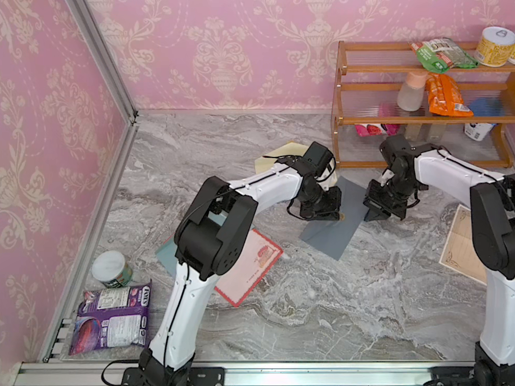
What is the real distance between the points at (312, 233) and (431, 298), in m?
0.30
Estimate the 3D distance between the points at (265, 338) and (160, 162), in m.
0.56
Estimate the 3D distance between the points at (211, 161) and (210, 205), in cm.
52.9
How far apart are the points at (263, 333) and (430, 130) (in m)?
0.69
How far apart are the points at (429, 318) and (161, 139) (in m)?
0.86
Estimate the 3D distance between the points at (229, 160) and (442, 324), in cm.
67.1
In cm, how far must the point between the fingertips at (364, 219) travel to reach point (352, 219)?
3.2
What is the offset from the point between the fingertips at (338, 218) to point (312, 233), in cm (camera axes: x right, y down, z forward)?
-6.7, 3.2, -2.3
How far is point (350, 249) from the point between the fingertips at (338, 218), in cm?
8.4
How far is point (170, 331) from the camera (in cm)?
62.6
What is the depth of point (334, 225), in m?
0.97
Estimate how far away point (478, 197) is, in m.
0.56
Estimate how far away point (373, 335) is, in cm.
81.7
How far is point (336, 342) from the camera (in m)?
0.81
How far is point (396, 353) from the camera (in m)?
0.80
